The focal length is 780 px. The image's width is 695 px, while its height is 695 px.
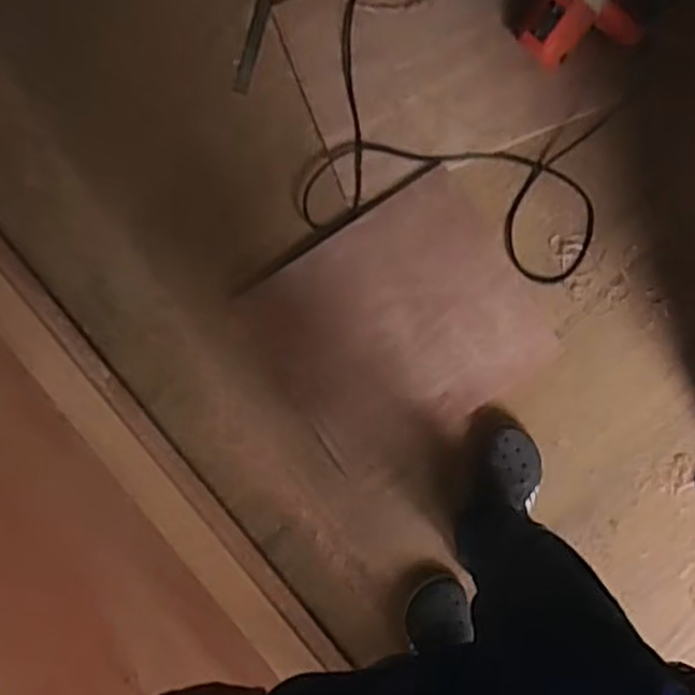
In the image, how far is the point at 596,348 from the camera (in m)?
1.388

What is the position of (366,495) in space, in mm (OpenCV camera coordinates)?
(36, 274, 1414)

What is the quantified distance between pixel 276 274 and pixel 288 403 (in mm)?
235

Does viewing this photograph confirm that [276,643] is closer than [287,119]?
Yes

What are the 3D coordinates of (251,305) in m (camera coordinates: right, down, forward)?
(-0.170, -0.070, 1.481)

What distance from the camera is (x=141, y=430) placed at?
1457 millimetres

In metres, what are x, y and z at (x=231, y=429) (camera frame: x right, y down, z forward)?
(-0.211, 0.156, 1.468)

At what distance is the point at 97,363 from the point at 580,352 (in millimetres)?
874

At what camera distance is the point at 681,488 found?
4.424 ft

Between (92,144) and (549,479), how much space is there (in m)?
1.040

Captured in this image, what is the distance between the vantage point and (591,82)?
1.403 metres

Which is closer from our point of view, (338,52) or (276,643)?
(276,643)

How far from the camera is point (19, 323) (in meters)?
1.470

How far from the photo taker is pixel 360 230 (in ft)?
4.789

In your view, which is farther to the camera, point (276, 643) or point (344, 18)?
point (344, 18)

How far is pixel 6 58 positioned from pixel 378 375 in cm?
89.6

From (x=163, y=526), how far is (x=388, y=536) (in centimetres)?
40.5

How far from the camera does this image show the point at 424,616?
1359mm

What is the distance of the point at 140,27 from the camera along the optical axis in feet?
5.167

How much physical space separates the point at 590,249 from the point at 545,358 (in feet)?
0.704

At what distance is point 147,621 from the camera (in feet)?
4.641
